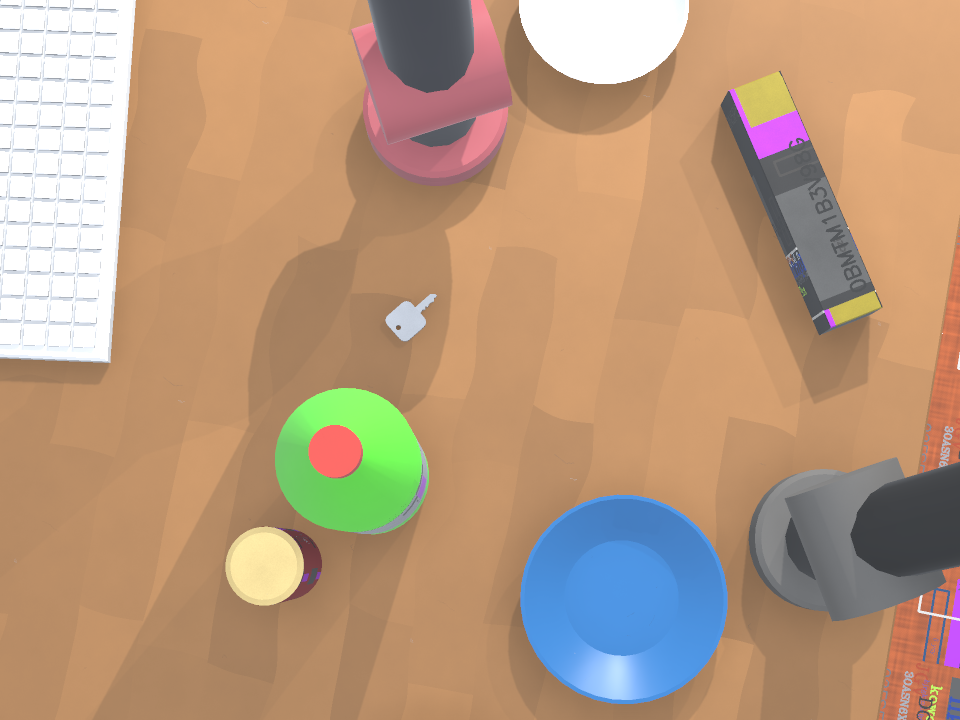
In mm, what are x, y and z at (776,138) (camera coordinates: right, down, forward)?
(224, -168, 1197)

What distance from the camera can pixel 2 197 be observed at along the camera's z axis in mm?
1217

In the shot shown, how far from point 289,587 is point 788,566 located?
369 millimetres

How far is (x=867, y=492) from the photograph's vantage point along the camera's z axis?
1.018 metres

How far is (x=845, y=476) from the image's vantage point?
1.046 metres

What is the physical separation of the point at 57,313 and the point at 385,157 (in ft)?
0.907

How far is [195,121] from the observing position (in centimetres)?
123.9

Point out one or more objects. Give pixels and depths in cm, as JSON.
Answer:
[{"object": "bottle", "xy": [351, 463], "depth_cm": 89.6}, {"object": "plate", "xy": [623, 599], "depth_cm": 119.1}]

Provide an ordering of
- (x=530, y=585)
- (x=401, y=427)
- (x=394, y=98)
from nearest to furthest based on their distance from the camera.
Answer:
(x=401, y=427), (x=394, y=98), (x=530, y=585)

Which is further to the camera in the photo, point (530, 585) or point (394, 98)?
point (530, 585)

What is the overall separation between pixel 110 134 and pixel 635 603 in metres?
0.540

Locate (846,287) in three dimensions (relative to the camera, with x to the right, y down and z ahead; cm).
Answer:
(27.4, -5.4, 118.3)

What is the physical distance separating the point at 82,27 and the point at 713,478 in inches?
23.62

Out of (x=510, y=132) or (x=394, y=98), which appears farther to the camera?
(x=510, y=132)

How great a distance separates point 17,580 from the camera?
3.925 feet

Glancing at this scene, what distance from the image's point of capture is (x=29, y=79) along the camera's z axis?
1229 mm

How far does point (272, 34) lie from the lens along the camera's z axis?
1.248 m

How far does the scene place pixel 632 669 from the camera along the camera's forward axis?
118.0 cm
